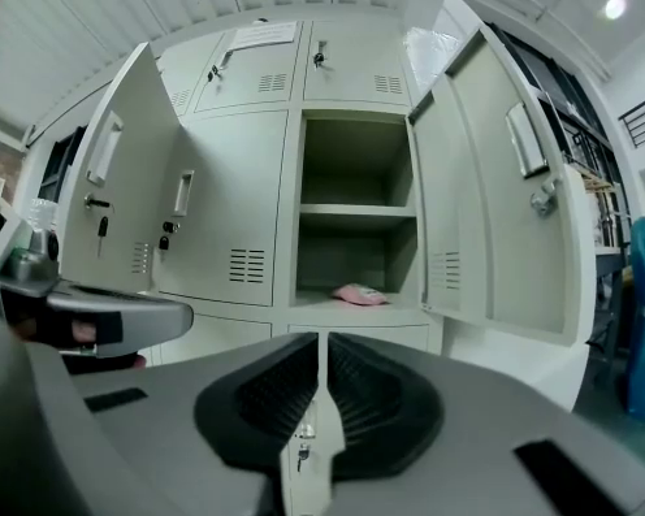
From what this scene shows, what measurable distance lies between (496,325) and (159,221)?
615 millimetres

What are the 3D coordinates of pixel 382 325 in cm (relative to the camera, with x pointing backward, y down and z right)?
(-33.9, 12.3, 10.8)

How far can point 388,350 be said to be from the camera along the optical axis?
0.276 ft

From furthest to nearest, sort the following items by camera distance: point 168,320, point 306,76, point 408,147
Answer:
1. point 408,147
2. point 306,76
3. point 168,320

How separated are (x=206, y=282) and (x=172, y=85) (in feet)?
2.031

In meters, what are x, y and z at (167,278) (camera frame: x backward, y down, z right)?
(-0.353, 0.051, -0.326)

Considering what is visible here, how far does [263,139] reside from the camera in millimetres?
359

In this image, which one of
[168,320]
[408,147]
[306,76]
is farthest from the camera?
[408,147]

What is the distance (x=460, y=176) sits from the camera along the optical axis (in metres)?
0.241

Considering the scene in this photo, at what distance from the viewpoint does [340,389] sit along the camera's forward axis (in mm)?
98

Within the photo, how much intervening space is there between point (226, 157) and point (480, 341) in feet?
2.010

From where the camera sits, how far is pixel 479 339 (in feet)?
0.951

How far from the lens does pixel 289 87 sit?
36.4 centimetres

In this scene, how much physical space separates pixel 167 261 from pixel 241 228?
0.187 metres

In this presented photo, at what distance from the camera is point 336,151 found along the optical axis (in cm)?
53.7

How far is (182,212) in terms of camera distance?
356 mm

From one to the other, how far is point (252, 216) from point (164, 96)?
340 mm

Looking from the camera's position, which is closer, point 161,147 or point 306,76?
point 161,147

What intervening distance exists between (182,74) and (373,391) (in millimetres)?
825

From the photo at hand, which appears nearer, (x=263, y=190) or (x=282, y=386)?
(x=282, y=386)

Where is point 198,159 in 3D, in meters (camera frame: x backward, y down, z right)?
(-0.361, -0.215, -0.279)

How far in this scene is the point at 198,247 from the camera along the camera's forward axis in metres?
0.354

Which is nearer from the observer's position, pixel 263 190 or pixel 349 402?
pixel 349 402
